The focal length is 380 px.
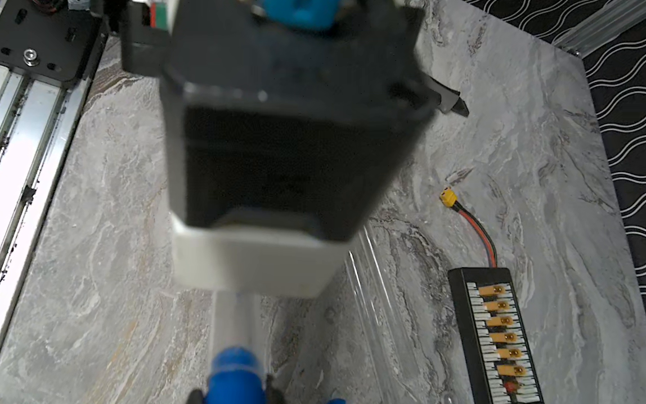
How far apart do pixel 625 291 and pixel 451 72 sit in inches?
13.62

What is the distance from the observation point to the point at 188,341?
27.7 cm

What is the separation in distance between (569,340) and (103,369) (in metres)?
0.498

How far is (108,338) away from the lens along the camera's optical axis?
249mm

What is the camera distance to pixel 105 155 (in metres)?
0.285

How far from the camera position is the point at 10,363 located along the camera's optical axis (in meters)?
0.214

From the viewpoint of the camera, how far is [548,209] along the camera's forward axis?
22.03 inches

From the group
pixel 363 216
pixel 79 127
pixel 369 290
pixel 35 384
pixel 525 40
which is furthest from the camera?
pixel 525 40

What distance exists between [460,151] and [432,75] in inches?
3.95

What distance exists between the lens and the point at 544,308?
0.495 metres

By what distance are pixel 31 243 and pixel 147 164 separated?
105 mm

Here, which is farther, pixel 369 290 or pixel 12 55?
pixel 369 290

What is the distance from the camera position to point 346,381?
33.7 cm

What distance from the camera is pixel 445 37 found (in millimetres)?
572

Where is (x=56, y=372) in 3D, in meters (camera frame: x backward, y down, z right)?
(-0.226, 0.109, -0.181)

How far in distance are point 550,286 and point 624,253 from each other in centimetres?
17.2

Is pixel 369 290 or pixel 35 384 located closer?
pixel 35 384

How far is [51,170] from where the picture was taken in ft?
0.851

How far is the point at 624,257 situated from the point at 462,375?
34.6 cm

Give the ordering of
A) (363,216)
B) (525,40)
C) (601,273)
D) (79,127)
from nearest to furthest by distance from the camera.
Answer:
1. (363,216)
2. (79,127)
3. (601,273)
4. (525,40)

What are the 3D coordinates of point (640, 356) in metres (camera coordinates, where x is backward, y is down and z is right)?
(-0.554, 0.175, 0.375)

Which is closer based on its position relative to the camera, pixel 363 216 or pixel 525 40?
pixel 363 216

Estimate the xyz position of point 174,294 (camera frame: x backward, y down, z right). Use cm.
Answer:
(-28.2, 6.8, -11.8)
